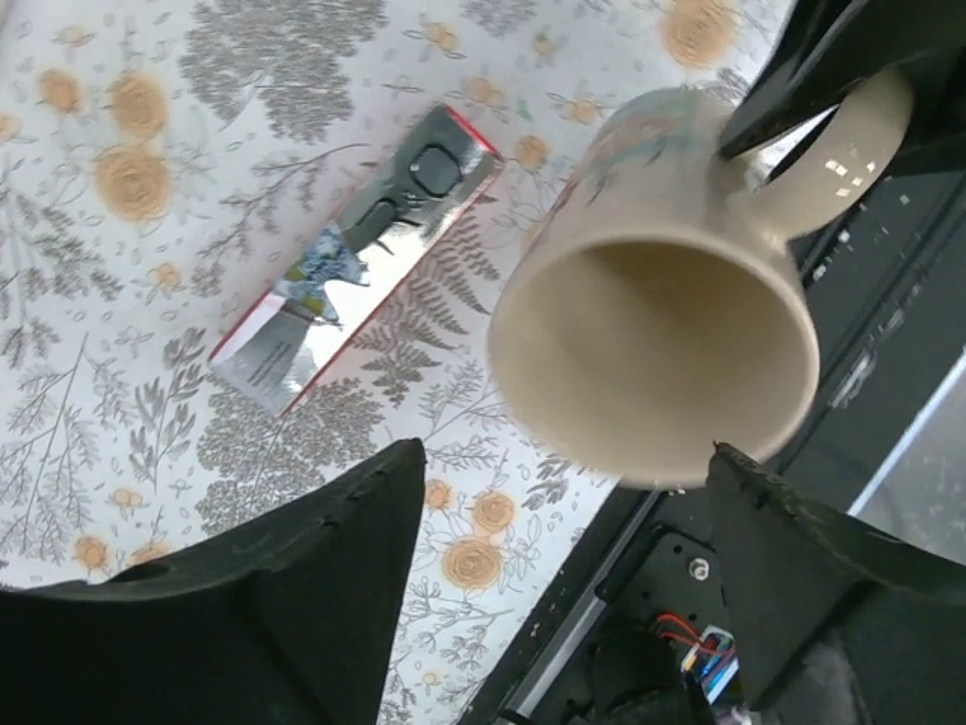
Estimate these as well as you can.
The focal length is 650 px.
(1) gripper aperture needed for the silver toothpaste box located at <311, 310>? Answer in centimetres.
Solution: 4.7 cm
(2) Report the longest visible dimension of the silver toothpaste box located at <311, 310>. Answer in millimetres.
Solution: 187 mm
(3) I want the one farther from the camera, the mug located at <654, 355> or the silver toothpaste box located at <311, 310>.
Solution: the silver toothpaste box
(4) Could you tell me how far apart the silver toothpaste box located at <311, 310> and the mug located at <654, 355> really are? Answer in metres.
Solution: 0.203 m
